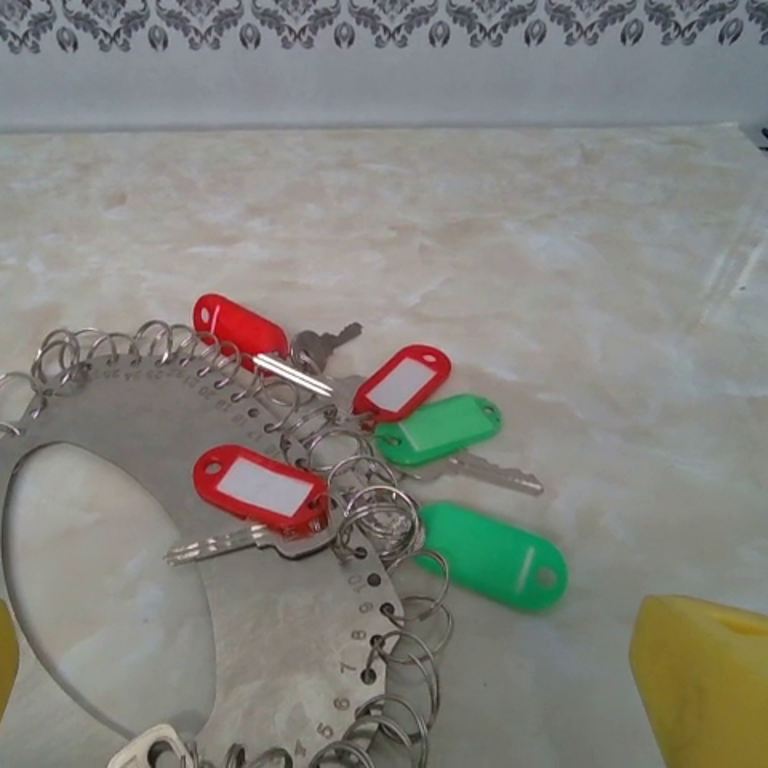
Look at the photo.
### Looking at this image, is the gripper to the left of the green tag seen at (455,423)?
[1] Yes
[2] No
[1]

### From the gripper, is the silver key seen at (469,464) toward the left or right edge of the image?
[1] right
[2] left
[1]

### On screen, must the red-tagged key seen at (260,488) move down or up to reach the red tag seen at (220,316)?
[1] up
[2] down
[1]

